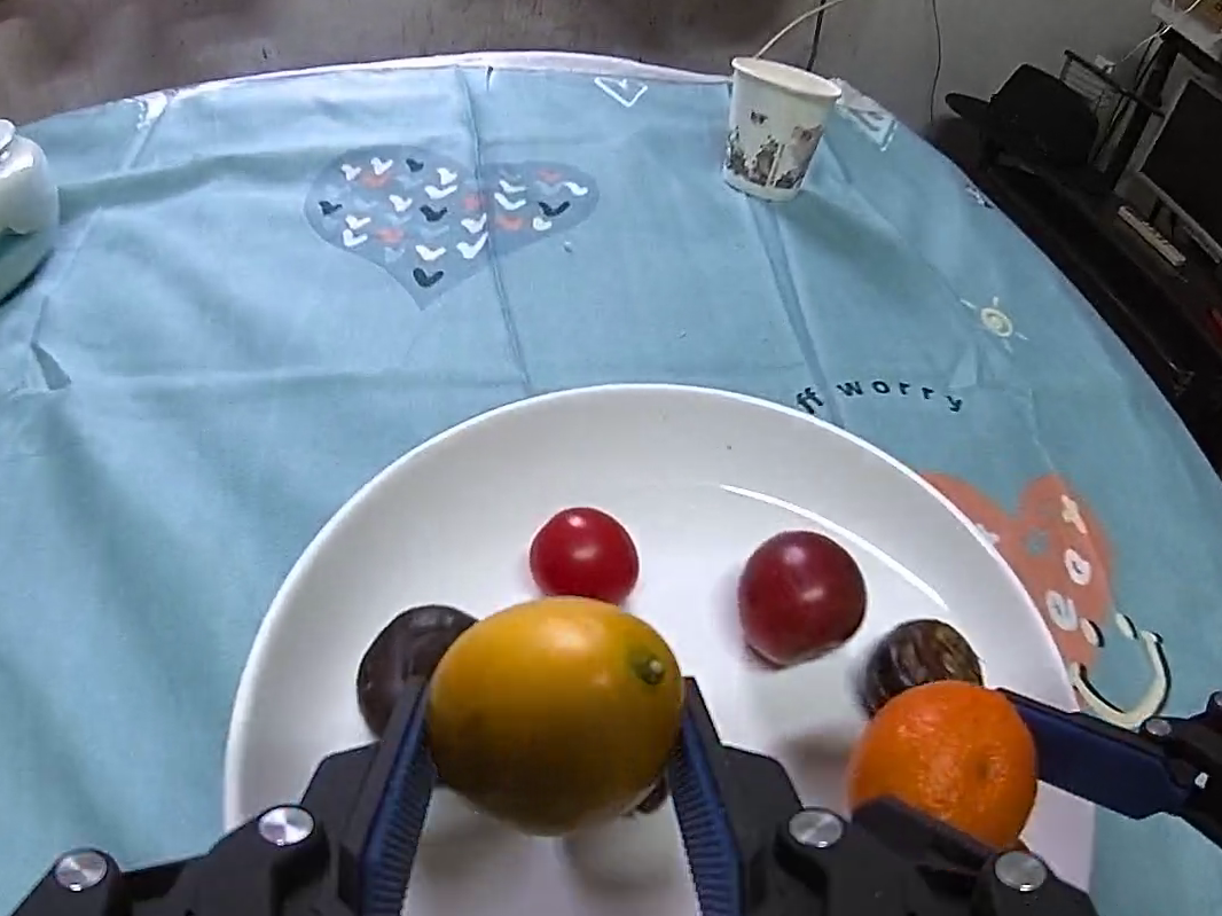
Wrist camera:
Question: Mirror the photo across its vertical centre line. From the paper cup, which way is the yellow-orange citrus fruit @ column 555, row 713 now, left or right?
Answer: Right.

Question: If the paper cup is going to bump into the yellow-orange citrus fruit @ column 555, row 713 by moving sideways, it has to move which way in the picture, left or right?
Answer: Left.

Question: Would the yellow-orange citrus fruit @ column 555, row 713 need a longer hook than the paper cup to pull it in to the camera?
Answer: No.

